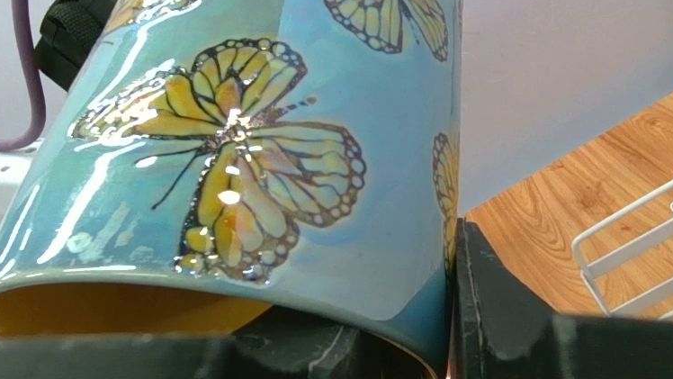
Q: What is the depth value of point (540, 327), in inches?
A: 3.0in
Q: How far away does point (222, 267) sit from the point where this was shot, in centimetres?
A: 8.4cm
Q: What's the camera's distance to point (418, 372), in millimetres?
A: 110mm
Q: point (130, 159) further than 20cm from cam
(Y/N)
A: N
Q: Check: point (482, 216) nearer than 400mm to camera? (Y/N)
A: N
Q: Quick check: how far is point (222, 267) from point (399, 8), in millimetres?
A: 62mm
